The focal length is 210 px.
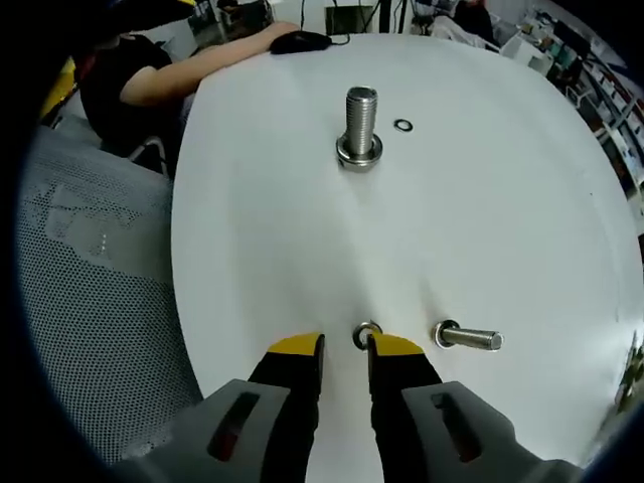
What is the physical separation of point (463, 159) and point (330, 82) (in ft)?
0.605

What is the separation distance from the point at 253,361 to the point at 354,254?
107 mm

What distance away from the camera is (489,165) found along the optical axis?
0.167 metres

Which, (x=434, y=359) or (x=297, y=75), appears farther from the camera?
(x=297, y=75)

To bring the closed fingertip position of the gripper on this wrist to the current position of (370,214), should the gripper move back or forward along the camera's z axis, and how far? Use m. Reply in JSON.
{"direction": "forward", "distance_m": 0.027}

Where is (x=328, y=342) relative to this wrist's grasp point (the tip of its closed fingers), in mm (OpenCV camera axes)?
(-17, 11, 1)

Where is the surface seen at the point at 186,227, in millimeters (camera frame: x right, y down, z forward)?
(-138, -12, 160)

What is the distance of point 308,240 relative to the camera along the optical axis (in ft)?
0.494

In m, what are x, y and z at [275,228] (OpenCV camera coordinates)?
(-0.046, -0.009, 0.155)

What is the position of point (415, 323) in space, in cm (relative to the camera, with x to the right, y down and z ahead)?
(5.3, 5.6, 12.9)

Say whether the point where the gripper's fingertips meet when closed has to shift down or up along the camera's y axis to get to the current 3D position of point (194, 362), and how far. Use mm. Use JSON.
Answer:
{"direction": "down", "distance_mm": 44}

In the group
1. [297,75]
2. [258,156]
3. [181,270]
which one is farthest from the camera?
[297,75]

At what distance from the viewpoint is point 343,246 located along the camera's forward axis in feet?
0.487

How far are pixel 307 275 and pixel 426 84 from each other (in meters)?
0.285

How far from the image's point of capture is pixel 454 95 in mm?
206

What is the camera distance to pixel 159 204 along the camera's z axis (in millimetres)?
175

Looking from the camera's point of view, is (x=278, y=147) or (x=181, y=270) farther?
(x=278, y=147)

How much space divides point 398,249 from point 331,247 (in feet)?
0.156

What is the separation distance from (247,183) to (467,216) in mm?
189

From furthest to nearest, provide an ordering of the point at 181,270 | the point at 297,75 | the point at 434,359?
the point at 297,75 → the point at 181,270 → the point at 434,359

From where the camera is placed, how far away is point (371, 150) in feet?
0.500

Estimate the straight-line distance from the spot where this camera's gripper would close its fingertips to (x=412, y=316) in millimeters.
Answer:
40

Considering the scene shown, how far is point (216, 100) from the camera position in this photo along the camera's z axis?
225mm

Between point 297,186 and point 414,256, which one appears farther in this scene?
point 297,186

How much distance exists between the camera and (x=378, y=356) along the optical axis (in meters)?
0.086

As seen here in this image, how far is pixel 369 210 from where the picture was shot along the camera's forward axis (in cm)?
15.6

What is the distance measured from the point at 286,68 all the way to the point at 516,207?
351 mm
